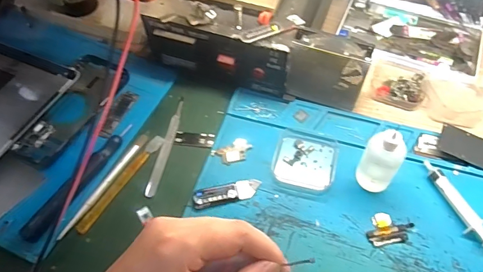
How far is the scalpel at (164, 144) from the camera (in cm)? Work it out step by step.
Edges: (182, 99), (148, 198)
Real size across the line of sight ~ 11.4 cm
Size in pixels = sqrt((182 - 148)**2 + (198 - 99)**2) = 105 px
Focal length ~ 390 px
Distance from the camera = focal length * real size / size in pixels = 390 * 11.4 / 105 = 42.3 cm
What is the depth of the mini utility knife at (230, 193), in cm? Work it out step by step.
Edges: (191, 201), (259, 186)
Real size across the line of sight ~ 6.8 cm
Size in pixels = sqrt((259 - 191)**2 + (201 - 186)**2) = 70 px
Distance from the camera = focal length * real size / size in pixels = 390 * 6.8 / 70 = 37.9 cm
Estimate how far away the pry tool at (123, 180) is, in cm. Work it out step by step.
Edges: (159, 136), (76, 231)
Real size across the line of sight ~ 13.0 cm
Size in pixels = sqrt((159 - 76)**2 + (231 - 136)**2) = 126 px
Distance from the camera = focal length * real size / size in pixels = 390 * 13.0 / 126 = 40.2 cm
